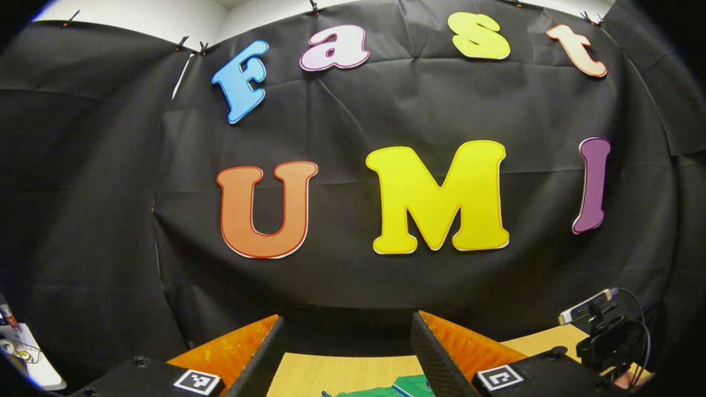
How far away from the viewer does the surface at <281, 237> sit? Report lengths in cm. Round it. The surface at <281, 237> sits about 55 centimetres away.
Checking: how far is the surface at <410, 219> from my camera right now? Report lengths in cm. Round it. It's roughly 49 centimetres from the lens.
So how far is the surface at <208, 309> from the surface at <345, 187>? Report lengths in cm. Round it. About 59 centimetres apart.
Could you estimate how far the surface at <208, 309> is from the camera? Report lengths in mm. The depth is 549 millimetres.
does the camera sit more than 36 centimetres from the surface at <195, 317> yes
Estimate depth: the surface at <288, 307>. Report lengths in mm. Roughly 523 millimetres from the viewpoint.
